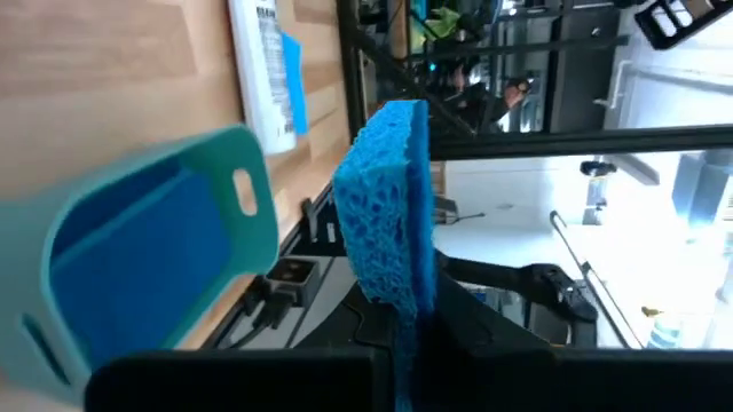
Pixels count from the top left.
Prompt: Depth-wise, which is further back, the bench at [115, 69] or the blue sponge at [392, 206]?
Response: bench

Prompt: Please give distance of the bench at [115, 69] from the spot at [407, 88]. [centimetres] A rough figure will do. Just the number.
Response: 55

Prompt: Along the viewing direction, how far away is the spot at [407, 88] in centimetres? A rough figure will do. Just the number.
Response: 69

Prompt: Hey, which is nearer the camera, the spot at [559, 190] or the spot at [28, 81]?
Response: spot at [28, 81]

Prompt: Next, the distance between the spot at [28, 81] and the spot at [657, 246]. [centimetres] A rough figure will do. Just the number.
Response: 424

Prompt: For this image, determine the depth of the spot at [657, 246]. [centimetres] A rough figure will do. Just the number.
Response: 334

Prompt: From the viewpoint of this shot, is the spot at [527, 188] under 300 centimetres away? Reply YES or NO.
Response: NO

